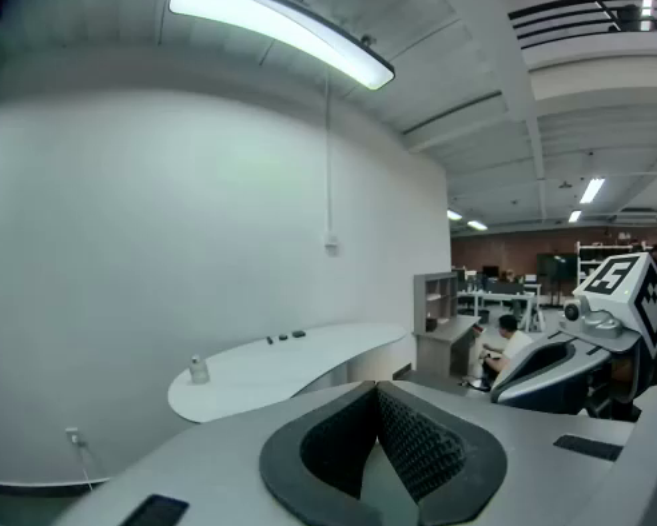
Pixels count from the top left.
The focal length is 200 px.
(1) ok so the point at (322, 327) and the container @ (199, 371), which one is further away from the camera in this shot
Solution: The point at (322, 327).
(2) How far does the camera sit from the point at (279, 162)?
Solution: 1.22 meters.
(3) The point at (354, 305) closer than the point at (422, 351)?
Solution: Yes.
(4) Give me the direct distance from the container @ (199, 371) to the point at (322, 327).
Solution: 0.77 meters.
